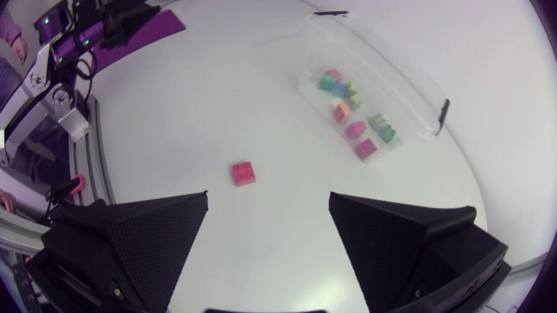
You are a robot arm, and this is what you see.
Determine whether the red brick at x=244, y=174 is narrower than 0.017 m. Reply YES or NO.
NO.
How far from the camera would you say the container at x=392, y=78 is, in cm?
~35.7 cm.
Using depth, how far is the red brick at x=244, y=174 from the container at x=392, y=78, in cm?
~36.6 cm.
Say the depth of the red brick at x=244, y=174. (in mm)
~309 mm.
